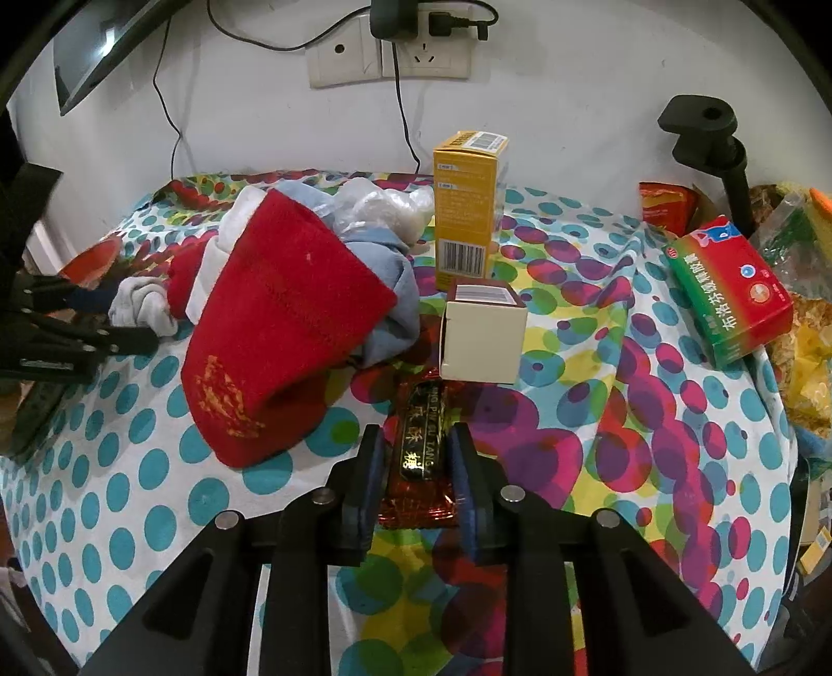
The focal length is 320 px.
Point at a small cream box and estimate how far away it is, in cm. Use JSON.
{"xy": [483, 322], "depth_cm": 10.4}
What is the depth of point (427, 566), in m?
0.10
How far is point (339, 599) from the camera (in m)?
0.09
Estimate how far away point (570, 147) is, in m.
0.24
